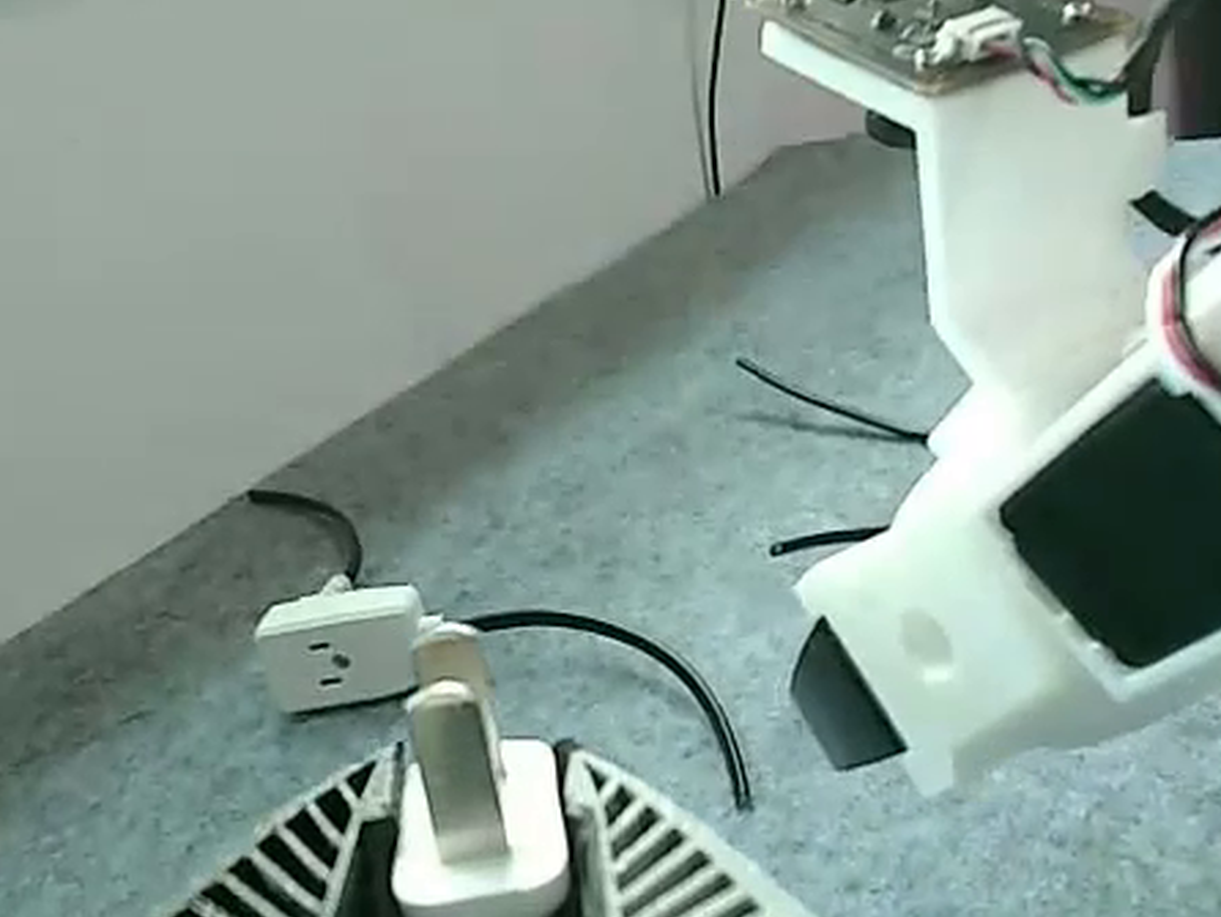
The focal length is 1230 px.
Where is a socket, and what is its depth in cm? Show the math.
Position in the image: (335, 650)
Edges: (333, 591), (351, 702)
Span in pixels = sqrt((351 - 333)**2 + (702 - 591)**2) = 112 px
Actual span ~ 3.5 cm
Depth = focal length * actual span / span in pixels = 1230 * 3.5 / 112 = 38.4 cm
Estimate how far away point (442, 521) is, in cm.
47.6
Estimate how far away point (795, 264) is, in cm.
60.8
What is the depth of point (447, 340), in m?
0.60
